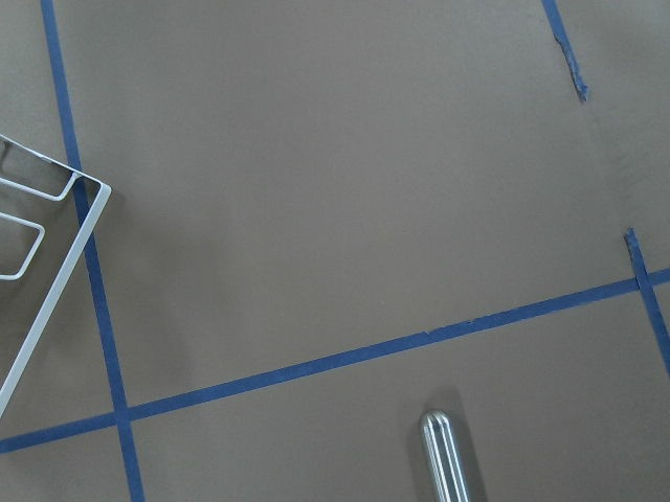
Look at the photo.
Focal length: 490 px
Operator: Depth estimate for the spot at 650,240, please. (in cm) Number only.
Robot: 36.7
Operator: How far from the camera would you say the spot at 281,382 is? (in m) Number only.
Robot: 0.361
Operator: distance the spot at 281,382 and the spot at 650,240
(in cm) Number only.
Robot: 29.8
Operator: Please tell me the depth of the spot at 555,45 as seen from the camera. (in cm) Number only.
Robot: 38.9
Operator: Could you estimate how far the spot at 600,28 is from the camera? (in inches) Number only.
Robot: 15.3
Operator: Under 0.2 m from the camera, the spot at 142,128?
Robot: no
